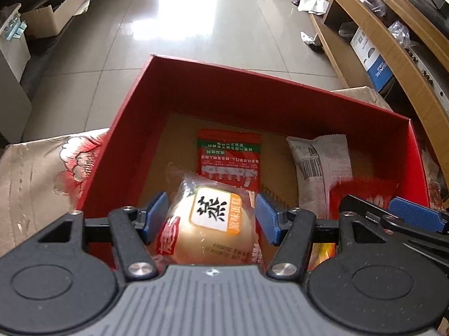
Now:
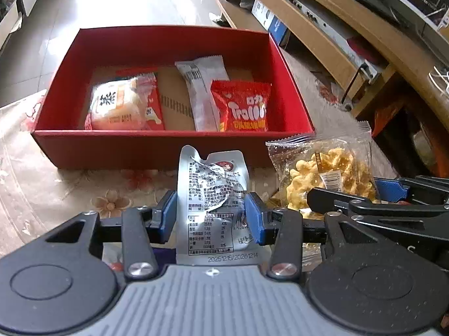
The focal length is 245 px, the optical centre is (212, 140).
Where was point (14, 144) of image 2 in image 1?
[44, 206]
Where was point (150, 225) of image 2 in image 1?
on the gripper
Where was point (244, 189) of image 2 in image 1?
out of view
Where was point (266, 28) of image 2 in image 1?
[366, 68]
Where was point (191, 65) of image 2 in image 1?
[309, 148]
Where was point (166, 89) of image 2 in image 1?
[269, 173]
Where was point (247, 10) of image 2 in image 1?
[346, 40]
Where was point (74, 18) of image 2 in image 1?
[149, 9]
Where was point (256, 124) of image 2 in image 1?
hidden
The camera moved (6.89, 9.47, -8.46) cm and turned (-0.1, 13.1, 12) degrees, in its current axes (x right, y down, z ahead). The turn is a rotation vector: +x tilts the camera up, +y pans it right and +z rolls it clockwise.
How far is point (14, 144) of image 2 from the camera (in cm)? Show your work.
Match in image 1: (44, 206)
Lens distortion: too large to triangulate
Depth by eye ≈ 23.5 cm
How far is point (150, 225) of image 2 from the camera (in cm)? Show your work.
Match in image 1: it moves with the camera, so can't triangulate
Depth by eye ≈ 10.2 cm
